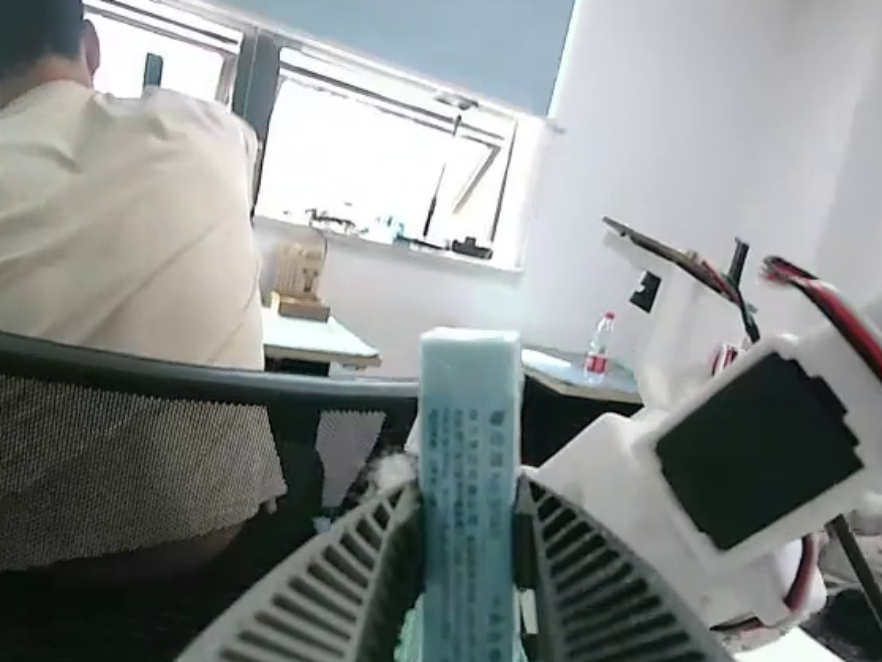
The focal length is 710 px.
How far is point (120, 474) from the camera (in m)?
0.58
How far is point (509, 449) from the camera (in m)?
0.13
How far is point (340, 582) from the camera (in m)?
0.10
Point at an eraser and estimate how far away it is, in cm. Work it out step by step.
Pixel: (471, 451)
Edges: (424, 515), (511, 517)
Size in the image = √((511 - 424)² + (517 - 515)²) = 87 px
Actual size ≈ 1.6 cm
Depth = focal length · actual size / size in the image = 710 · 1.6 / 87 = 13.1 cm
